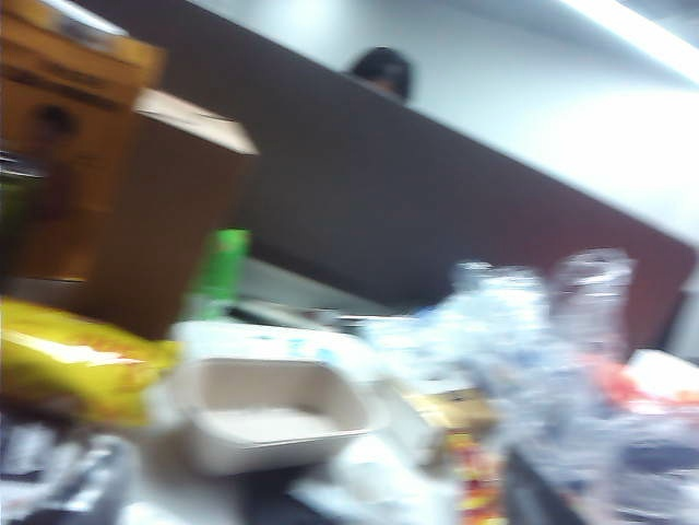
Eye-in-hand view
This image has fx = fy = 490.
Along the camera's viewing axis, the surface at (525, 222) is 78.2 cm out.
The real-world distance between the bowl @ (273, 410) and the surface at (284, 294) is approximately 26.5 cm.
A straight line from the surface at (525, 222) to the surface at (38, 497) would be 69.7 cm long.
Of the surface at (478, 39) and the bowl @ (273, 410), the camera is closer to the bowl @ (273, 410).
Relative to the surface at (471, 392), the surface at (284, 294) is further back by 13.0 cm.
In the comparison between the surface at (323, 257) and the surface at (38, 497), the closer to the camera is the surface at (38, 497).
